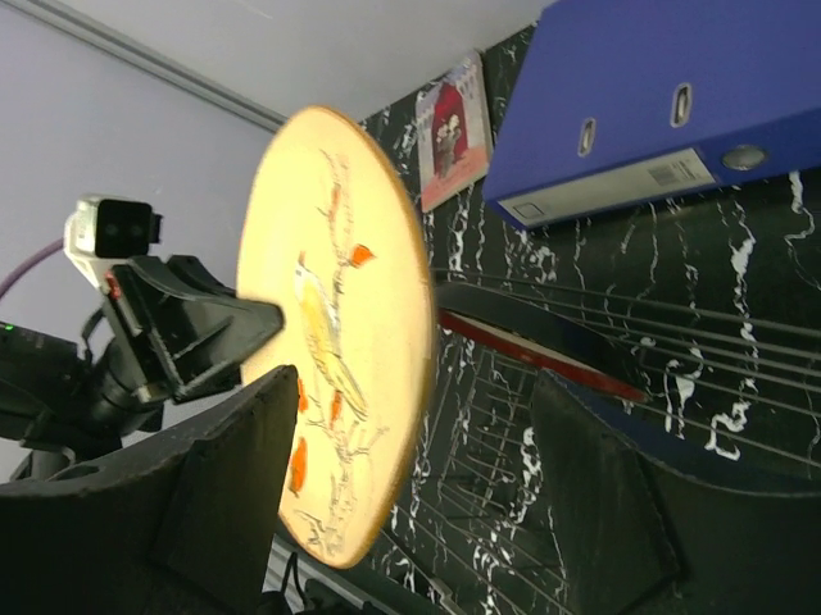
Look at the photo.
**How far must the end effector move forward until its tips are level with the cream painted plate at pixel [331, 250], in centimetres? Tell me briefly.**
9.1 cm from the fingertips.

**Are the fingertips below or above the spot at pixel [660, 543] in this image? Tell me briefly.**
The fingertips appear above the spot at pixel [660, 543] in the image.

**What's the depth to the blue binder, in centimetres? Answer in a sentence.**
It's roughly 40.6 cm from the lens.

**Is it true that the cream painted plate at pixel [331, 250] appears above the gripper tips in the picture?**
Yes.

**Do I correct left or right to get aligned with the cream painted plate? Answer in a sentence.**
I'd say left.

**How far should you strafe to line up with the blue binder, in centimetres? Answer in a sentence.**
I'd say 19.1 cm right.

